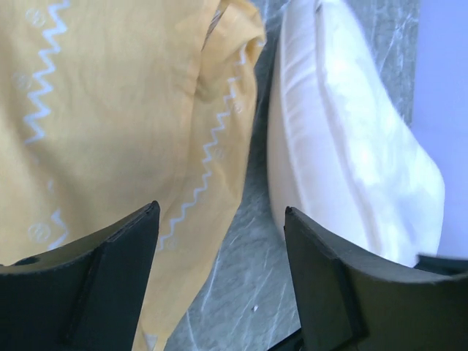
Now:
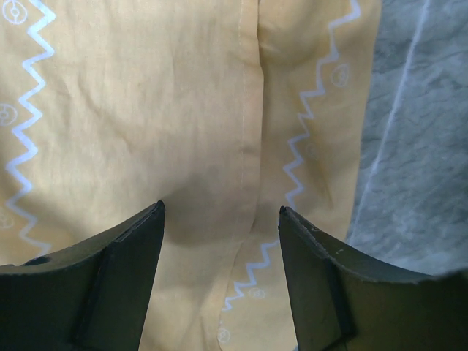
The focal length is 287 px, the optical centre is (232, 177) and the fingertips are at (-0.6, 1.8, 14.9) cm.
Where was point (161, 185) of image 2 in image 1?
[129, 153]
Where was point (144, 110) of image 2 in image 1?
[122, 104]
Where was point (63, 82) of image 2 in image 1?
[68, 72]
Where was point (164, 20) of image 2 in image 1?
[142, 55]
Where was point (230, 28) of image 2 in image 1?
[180, 71]
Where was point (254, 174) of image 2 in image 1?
[184, 158]
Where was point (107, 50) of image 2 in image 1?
[100, 61]
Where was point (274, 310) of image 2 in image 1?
[180, 263]
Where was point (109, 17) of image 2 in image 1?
[105, 41]
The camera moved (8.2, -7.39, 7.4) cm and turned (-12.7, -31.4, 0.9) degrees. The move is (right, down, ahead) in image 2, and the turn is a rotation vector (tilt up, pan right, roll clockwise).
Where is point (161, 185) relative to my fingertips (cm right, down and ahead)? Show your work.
In image 1: (129, 153)
Lens distortion: small
Corrected for the turn = (129, 153) rotated by (12.7, 31.4, -0.9) degrees = (290, 88)
Parallax in x = 290 - 161 = 129 px
Pixels from centre = 290 - 232 = 58 px
Depth = (focal length * move right - pixels from centre * move ahead) / parallax = (287 * 8.2 - 58 * 7.4) / 129 = (2353.4 - 429.2) / 129 = 1924.2 / 129 = 14.9 cm
Right of the camera = (x - centre x) * depth / focal length = (161 - 232) * 14.9 / 287 = -3.7 cm
Down from the camera = (y - centre y) * depth / focal length = (185 - 177) * 14.9 / 287 = 0.4 cm
Offset = (right, down, depth) - fingertips = (-3.7, 0.4, 14.9) - (-0.6, 1.8, 14.9) = (-3.1, -1.4, 0.0) cm
Between the fingers? maybe
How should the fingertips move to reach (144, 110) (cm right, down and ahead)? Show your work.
In image 1: (122, 104)
Lens distortion: small
Corrected for the turn = (122, 104) rotated by (12.7, 31.4, -0.9) degrees = (282, 36)
Parallax in x = 282 - 144 = 138 px
Pixels from centre = 282 - 232 = 50 px
Depth = (focal length * move right - pixels from centre * move ahead) / parallax = (287 * 8.2 - 50 * 7.4) / 138 = (2353.4 - 370) / 138 = 1983.4 / 138 = 14.4 cm
Right of the camera = (x - centre x) * depth / focal length = (144 - 232) * 14.4 / 287 = -4.4 cm
Down from the camera = (y - centre y) * depth / focal length = (110 - 177) * 14.4 / 287 = -3.4 cm
Offset = (right, down, depth) - fingertips = (-4.4, -3.4, 14.4) - (-0.6, 1.8, 14.9) = (-3.8, -5.2, -0.5) cm
Between the fingers? no
